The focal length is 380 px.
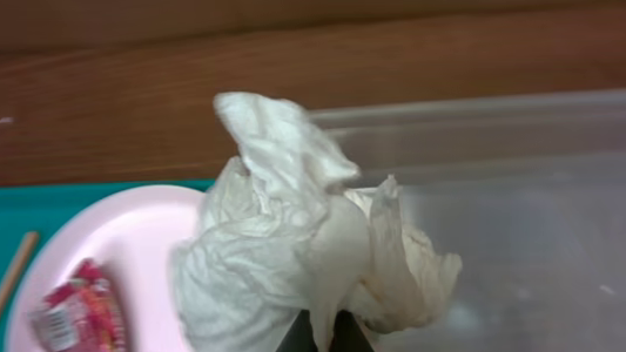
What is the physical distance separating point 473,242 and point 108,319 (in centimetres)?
26.1

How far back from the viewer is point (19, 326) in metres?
0.267

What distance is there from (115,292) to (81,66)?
9.18 inches

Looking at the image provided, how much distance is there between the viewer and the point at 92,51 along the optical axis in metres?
0.388

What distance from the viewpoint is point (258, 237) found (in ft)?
0.374

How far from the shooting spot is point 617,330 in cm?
23.5

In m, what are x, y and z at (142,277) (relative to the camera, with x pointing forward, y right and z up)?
(0.287, -0.128, -0.076)

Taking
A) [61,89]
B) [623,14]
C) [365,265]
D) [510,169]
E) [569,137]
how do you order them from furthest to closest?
[61,89], [623,14], [510,169], [569,137], [365,265]

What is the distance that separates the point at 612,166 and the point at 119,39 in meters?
0.440

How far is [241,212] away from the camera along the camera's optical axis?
0.122 meters

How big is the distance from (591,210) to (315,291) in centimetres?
25.6

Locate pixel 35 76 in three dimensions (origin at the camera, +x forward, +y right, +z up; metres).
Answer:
(0.385, -0.274, 0.098)

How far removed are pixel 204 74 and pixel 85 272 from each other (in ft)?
0.641

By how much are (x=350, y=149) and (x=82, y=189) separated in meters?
0.226

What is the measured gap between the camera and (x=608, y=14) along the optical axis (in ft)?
1.081

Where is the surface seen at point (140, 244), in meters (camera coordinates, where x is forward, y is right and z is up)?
(0.296, -0.133, -0.053)

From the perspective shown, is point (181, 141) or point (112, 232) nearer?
point (112, 232)

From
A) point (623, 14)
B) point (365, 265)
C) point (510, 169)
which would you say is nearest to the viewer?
point (365, 265)

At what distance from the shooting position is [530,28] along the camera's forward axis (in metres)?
0.334

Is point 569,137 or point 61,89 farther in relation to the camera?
point 61,89

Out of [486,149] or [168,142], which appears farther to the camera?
[168,142]

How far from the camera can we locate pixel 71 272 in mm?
288

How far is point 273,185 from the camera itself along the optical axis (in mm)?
116
